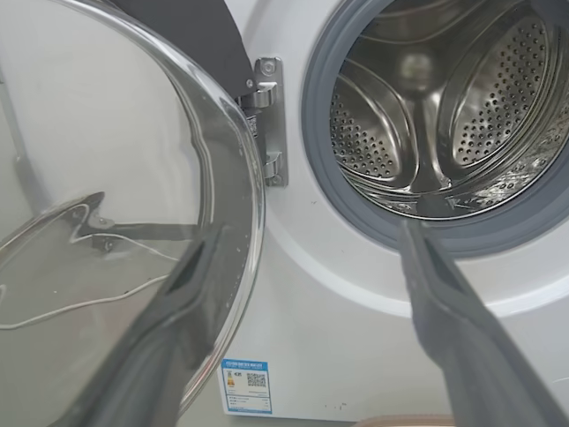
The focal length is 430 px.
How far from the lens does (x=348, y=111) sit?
81.2cm

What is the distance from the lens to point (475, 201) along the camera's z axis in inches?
21.06

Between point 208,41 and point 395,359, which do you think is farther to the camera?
point 395,359

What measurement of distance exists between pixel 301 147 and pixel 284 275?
0.163 metres

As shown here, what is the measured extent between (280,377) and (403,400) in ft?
0.593

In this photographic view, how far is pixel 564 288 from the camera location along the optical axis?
498 millimetres

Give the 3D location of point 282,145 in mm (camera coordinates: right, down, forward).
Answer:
(-3, -77, 488)

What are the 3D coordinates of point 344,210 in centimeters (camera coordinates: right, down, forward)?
(7.1, -0.4, 51.6)

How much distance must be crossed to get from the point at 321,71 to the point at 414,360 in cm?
39.3

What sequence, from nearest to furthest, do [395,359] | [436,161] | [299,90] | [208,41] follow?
1. [208,41]
2. [299,90]
3. [395,359]
4. [436,161]

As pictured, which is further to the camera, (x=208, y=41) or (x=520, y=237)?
(x=520, y=237)

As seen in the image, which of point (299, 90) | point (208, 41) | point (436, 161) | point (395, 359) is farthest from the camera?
point (436, 161)

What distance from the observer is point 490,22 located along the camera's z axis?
2.373 feet

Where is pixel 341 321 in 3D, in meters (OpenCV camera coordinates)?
(0.074, 0.141, 0.565)

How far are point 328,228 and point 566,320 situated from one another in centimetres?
32.1

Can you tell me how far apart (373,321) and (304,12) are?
1.232ft

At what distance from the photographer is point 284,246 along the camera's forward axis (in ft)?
1.744

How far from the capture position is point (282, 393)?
0.643 metres

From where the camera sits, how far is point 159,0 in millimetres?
307

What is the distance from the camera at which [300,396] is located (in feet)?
2.104

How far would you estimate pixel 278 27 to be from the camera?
0.438 metres

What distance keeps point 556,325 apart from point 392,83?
501 millimetres

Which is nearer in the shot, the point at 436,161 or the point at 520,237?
the point at 520,237
